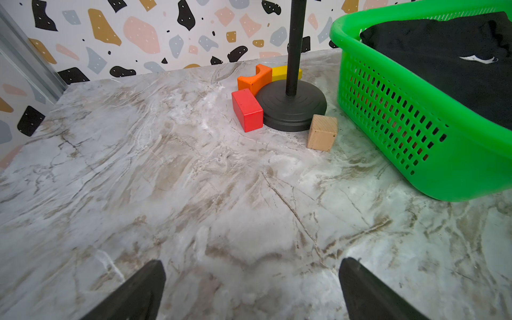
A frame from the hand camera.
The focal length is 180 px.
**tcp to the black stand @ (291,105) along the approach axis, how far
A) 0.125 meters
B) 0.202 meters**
B) 0.202 meters

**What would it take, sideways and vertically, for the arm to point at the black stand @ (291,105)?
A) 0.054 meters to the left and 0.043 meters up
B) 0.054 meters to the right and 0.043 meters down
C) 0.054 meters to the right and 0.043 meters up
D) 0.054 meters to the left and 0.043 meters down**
C) 0.054 meters to the right and 0.043 meters up

